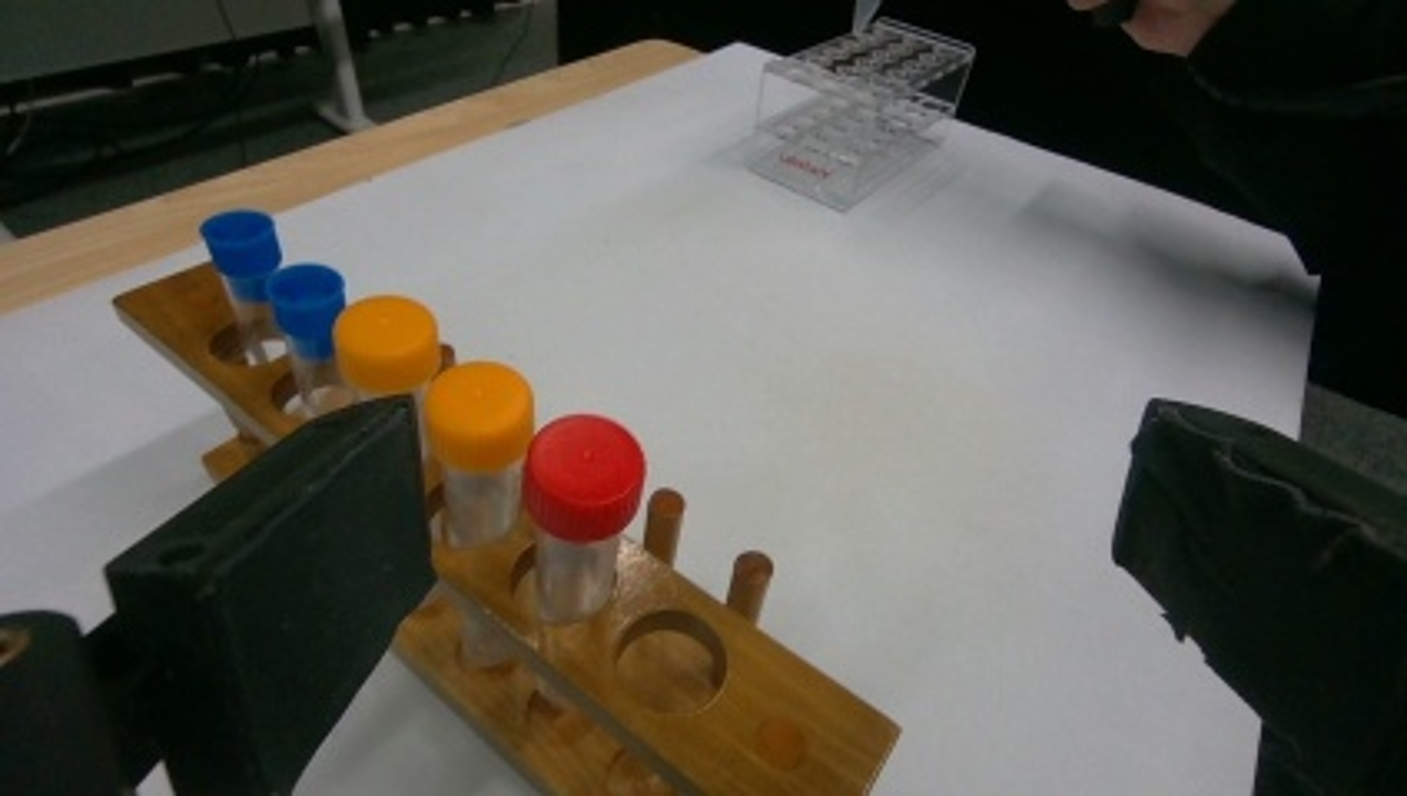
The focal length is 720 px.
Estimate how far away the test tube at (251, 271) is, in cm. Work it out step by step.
True size: about 3.6 cm
Endpoints: (231, 213), (277, 341)
Size in pixels = sqrt((277 - 231)^2 + (341 - 213)^2) = 136 px
Distance = focal length * true size / size in pixels = 720 * 3.6 / 136 = 19.1 cm
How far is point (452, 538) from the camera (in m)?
0.163
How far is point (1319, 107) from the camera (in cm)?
36.5
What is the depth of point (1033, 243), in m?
0.463
